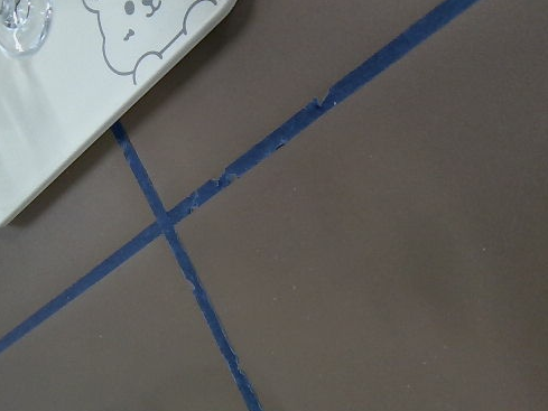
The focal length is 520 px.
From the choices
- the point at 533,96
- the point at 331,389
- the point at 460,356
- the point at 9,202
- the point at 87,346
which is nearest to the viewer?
the point at 533,96

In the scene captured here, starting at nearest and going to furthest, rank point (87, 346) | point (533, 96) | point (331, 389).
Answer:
point (533, 96) → point (331, 389) → point (87, 346)

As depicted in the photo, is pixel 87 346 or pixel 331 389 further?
pixel 87 346

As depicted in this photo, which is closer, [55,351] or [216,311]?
[216,311]

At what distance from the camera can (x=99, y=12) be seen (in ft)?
1.16

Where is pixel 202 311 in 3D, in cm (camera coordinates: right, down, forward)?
(-4.6, 6.8, 32.9)

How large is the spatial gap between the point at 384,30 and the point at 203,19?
112mm

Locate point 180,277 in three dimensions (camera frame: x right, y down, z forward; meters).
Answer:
(-0.061, 0.047, 0.335)

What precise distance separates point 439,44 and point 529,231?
0.10 metres

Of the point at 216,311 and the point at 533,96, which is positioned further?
the point at 216,311

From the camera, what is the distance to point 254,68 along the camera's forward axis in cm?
30.0

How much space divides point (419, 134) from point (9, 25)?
326 mm

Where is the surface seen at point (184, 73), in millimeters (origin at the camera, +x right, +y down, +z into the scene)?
(-56, -83, 325)

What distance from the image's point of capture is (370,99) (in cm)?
26.8

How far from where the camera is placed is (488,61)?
241 millimetres

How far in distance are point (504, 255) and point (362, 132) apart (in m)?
0.09

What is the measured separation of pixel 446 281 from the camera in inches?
10.07

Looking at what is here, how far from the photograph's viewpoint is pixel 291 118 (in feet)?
0.95

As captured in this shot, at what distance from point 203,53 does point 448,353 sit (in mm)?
219

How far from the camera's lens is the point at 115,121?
354mm

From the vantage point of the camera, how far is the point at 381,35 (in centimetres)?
26.4

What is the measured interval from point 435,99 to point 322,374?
6.31 inches

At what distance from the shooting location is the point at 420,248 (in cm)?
26.1
